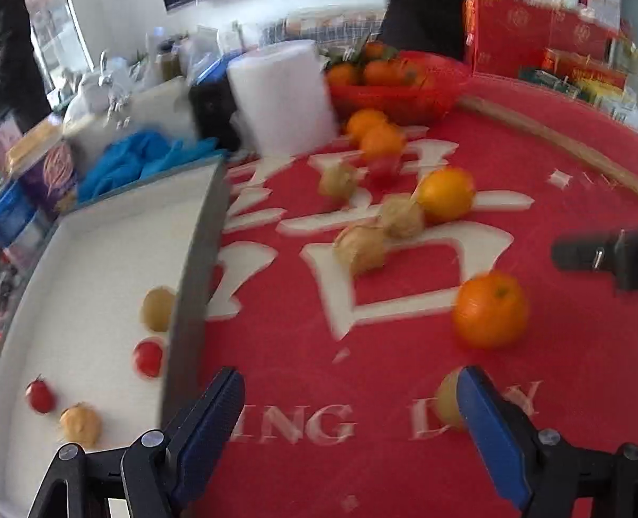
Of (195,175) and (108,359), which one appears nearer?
(108,359)

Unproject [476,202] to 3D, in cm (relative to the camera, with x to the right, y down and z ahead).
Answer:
(11.1, -4.2, 21.1)

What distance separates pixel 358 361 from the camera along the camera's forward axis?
15.2 centimetres

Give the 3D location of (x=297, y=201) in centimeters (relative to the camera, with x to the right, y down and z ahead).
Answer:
(-1.6, -4.3, 24.5)

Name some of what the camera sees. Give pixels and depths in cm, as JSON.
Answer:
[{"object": "small yellow fruit", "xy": [446, 405], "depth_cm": 11.4}, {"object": "red desk", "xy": [595, 401], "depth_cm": 10.5}]

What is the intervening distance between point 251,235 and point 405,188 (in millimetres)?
118

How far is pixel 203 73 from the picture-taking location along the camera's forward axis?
295 mm

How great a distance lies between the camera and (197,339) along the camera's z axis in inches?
6.86

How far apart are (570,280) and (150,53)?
15.75 inches

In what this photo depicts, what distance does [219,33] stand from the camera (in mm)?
1371

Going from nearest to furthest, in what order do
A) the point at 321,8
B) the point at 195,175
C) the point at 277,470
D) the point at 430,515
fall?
the point at 430,515 < the point at 277,470 < the point at 195,175 < the point at 321,8

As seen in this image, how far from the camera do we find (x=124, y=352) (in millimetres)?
178

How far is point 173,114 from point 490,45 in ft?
4.585

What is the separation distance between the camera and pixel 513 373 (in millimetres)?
129

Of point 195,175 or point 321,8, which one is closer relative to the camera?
point 195,175

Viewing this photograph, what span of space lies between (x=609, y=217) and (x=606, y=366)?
0.137 meters

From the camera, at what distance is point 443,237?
0.637 feet

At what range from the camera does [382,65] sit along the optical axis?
0.267 m
